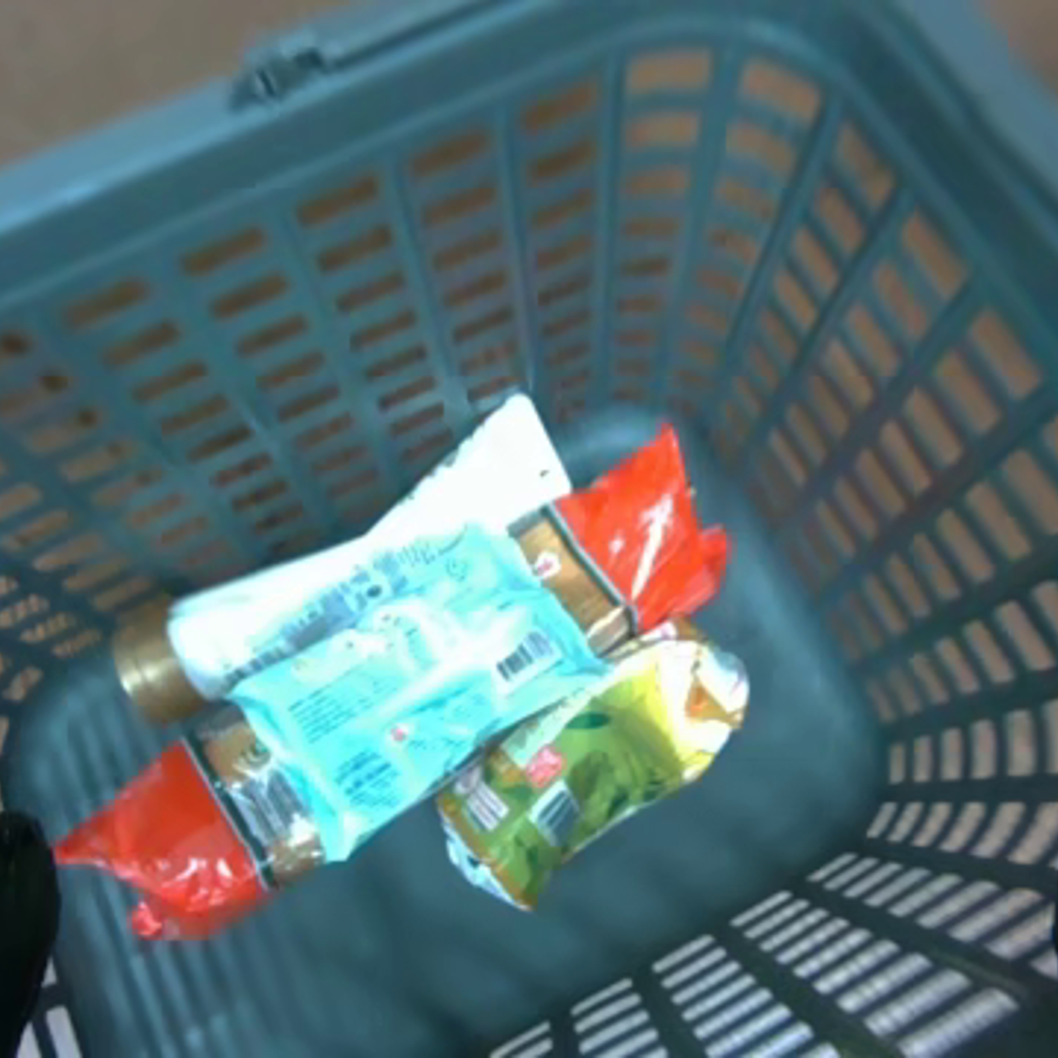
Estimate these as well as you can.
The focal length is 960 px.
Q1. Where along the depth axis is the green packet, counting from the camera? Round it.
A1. around 15 inches

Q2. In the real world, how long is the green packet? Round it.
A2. around 5 inches

